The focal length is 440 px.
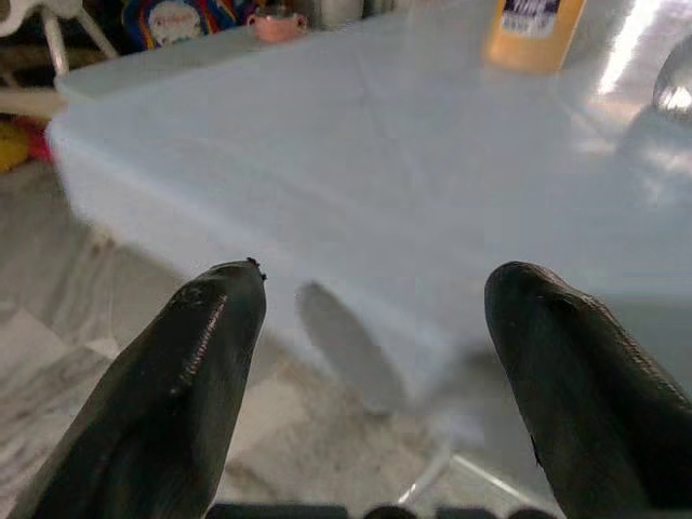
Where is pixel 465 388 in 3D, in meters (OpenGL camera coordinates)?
(0.029, -0.033, -0.111)

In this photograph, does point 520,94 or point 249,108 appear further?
point 520,94

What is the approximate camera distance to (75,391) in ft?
2.889

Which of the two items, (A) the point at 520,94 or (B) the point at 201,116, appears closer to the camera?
(B) the point at 201,116

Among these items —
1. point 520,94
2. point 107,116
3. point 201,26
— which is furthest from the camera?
point 201,26

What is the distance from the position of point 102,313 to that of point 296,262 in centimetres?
106.3

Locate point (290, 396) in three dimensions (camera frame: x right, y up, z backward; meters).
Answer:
(-0.123, -0.290, -0.907)

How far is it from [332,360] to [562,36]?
0.257 metres

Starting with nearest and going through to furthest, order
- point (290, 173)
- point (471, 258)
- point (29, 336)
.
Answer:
1. point (471, 258)
2. point (290, 173)
3. point (29, 336)

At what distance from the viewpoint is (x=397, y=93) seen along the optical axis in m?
0.237

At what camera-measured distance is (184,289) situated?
0.080 meters

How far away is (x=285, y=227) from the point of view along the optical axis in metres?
0.139

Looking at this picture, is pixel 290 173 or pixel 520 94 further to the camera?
pixel 520 94

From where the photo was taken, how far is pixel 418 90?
242mm

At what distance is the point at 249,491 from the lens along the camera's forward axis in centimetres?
76.1

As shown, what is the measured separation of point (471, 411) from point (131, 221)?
0.138m

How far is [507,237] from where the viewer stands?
14.4 centimetres

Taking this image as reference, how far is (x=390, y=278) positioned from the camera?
0.125 meters

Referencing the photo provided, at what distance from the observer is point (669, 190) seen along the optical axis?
0.182 metres

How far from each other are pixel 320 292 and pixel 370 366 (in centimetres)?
2.6

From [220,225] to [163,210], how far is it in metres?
0.027

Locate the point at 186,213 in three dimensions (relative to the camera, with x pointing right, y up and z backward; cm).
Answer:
(-5.5, 1.5, -14.8)

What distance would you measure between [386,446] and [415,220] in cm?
78.5
